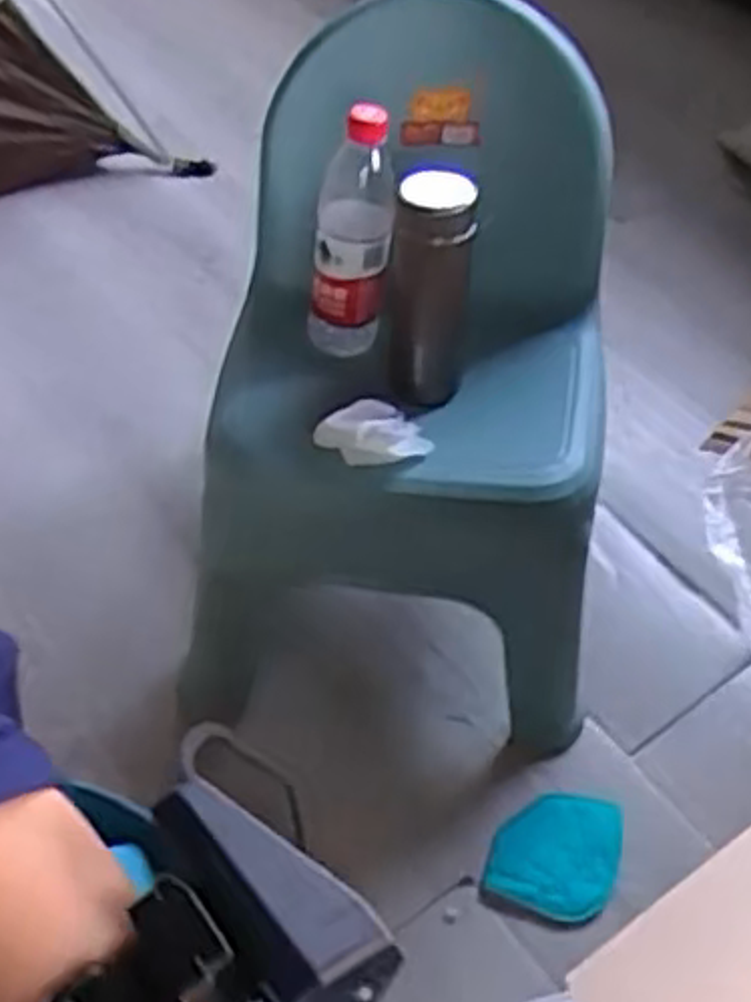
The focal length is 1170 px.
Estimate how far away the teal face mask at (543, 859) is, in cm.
104.9
